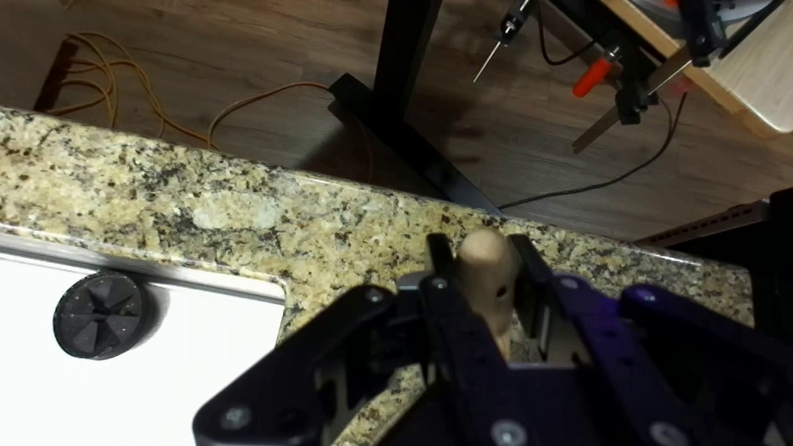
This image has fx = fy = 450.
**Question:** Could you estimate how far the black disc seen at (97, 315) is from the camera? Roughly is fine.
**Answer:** 17 inches

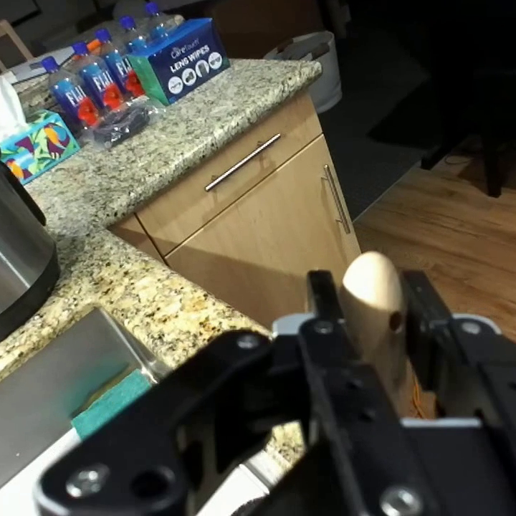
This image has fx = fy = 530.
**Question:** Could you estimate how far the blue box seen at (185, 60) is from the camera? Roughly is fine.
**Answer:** 46 inches

